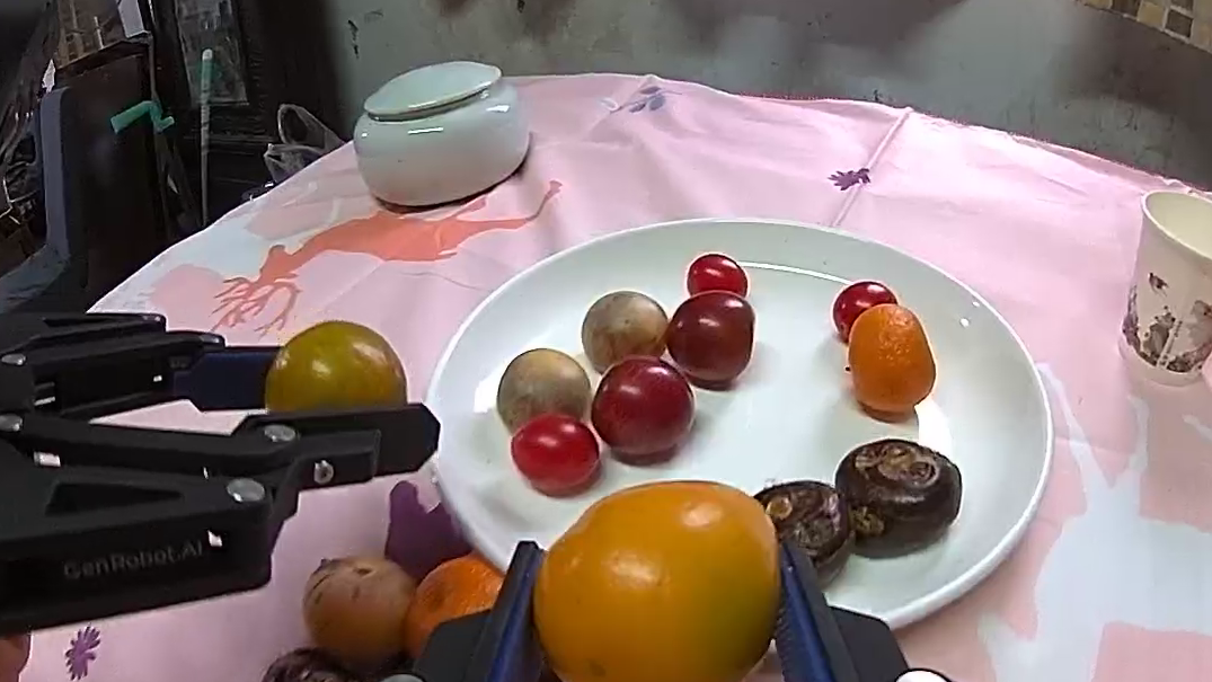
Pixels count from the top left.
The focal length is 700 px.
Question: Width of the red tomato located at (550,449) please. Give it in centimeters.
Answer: About 3 centimeters.

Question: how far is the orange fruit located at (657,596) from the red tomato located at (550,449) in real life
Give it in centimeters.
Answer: About 16 centimeters.

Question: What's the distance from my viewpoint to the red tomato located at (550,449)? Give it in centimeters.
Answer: About 25 centimeters.

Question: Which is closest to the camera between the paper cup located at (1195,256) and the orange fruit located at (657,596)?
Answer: The orange fruit.

